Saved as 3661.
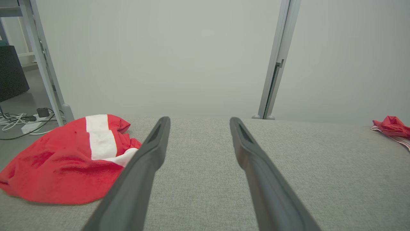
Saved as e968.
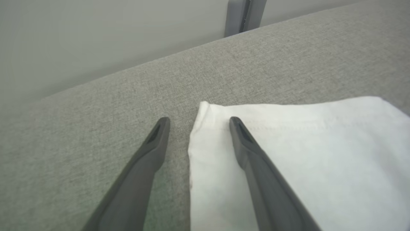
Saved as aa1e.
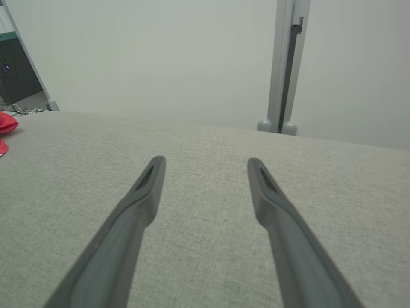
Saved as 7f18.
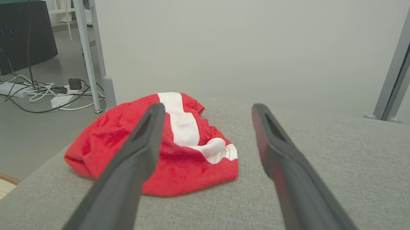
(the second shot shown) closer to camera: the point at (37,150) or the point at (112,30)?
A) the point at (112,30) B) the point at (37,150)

B

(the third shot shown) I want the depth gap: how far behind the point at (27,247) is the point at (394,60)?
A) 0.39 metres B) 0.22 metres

B

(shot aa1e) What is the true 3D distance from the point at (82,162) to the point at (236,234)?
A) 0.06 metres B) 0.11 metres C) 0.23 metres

C

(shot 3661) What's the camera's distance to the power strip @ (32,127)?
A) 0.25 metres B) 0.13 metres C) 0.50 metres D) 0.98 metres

D

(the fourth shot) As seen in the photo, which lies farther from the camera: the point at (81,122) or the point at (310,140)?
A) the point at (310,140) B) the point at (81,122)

B

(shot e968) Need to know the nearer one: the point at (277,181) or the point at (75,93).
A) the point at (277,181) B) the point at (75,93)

A

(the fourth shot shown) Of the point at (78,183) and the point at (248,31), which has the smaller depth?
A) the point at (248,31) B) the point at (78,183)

B

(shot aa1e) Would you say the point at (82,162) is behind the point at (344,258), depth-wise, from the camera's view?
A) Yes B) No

A

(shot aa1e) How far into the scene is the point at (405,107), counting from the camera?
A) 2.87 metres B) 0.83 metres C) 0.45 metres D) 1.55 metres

C

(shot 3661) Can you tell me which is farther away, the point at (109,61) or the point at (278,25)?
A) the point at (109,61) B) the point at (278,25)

A

